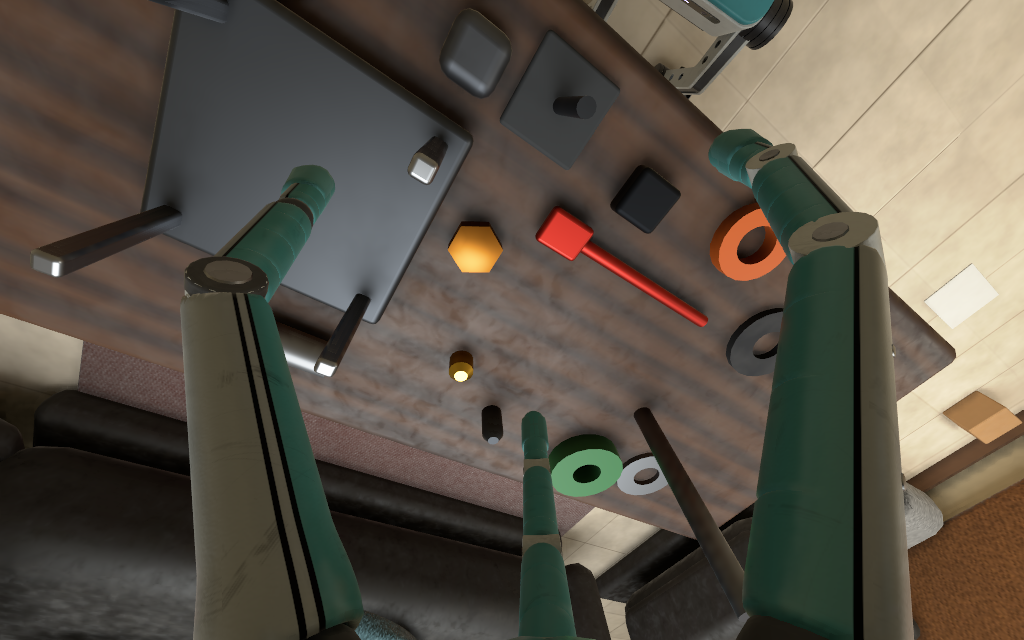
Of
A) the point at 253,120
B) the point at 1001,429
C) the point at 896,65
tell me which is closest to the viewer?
the point at 253,120

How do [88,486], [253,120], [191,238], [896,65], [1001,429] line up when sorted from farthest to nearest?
[1001,429] > [88,486] > [896,65] > [191,238] > [253,120]

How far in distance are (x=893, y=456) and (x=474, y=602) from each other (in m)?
1.904

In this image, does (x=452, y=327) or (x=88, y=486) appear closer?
(x=452, y=327)

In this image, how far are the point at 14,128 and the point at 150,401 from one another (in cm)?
154.1

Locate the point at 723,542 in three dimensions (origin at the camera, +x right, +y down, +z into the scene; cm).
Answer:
(21.5, 22.6, 37.4)

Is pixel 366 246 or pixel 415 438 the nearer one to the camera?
pixel 366 246

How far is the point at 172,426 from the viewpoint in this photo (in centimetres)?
142.2

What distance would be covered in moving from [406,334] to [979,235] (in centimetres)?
217.2

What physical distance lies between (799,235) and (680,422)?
55.1 cm

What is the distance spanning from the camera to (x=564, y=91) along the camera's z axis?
31.9 cm

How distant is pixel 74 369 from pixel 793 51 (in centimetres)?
256.5

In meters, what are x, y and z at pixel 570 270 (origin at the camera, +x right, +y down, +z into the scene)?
(0.066, -0.056, 0.415)

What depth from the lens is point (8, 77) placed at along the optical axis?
0.285 meters

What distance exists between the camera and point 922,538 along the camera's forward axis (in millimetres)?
2013

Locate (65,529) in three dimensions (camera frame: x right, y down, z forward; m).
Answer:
(-1.295, 0.608, 1.069)

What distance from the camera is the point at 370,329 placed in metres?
0.429

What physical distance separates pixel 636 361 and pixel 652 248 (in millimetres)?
158

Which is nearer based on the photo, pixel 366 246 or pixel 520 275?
pixel 366 246

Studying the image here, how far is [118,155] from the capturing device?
1.044 feet

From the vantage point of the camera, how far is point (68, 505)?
1.100 m

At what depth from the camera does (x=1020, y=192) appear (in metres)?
1.333

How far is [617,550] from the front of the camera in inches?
92.62
